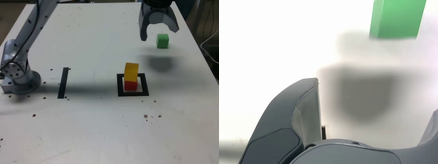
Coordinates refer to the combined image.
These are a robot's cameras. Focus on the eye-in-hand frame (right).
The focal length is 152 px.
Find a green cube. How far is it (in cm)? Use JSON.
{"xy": [397, 17], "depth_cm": 15.0}
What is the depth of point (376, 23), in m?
0.168
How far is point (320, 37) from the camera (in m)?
0.204
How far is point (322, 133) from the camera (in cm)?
27.7
